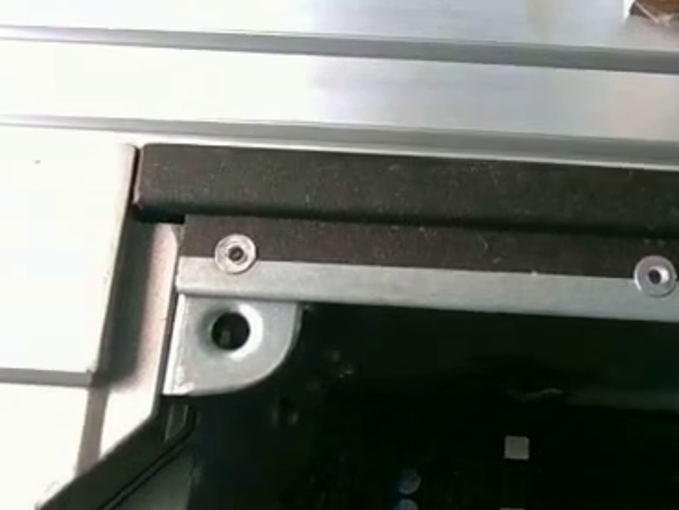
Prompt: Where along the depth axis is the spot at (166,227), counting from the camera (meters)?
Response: 0.093 m.

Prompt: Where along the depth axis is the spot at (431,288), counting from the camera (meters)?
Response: 0.085 m.

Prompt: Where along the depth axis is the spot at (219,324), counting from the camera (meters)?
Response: 0.090 m.

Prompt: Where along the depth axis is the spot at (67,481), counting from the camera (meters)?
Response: 0.086 m.

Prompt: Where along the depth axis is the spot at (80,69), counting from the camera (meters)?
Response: 0.308 m.

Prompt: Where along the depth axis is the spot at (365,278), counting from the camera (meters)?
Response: 0.086 m.

